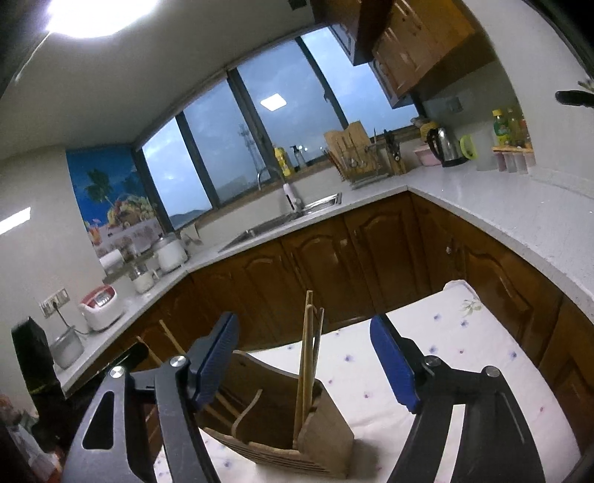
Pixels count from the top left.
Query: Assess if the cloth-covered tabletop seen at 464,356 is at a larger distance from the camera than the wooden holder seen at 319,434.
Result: yes
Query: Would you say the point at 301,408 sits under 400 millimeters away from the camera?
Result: yes
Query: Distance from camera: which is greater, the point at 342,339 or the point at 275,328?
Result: The point at 275,328, it's more distant.
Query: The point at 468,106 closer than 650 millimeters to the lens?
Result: no
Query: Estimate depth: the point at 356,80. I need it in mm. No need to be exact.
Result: The camera is 1423 millimeters from the point at 356,80.
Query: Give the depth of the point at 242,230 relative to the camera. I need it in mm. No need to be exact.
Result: The depth is 1856 millimeters.
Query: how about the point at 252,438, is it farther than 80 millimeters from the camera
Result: yes
